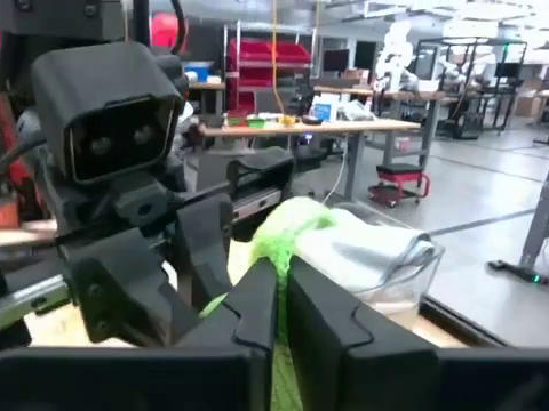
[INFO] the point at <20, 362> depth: 0.1 feet
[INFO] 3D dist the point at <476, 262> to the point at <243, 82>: 11.0 feet
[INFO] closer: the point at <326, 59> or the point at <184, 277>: the point at <184, 277>
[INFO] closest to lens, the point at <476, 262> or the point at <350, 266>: the point at <350, 266>
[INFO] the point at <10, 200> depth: 6.1 feet
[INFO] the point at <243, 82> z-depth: 15.4 feet
